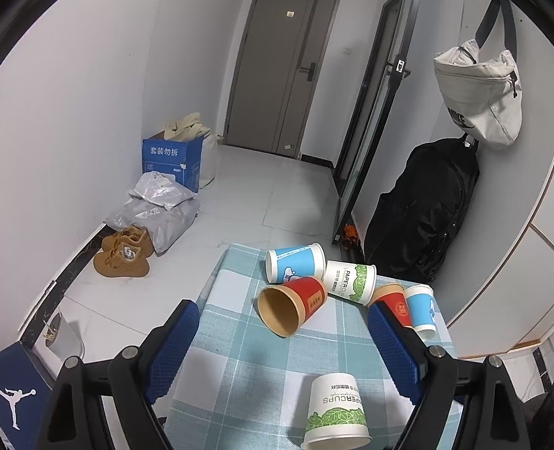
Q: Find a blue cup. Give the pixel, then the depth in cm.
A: (296, 261), 33.3 centimetres
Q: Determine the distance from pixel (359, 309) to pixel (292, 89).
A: 219.7 centimetres
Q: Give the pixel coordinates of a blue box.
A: (172, 159)
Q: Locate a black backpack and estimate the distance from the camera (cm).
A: (426, 216), 45.4 centimetres
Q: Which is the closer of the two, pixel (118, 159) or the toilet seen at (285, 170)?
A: no toilet visible
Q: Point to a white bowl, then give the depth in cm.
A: no white bowl in view
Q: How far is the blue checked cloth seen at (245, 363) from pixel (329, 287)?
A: 17.1 centimetres
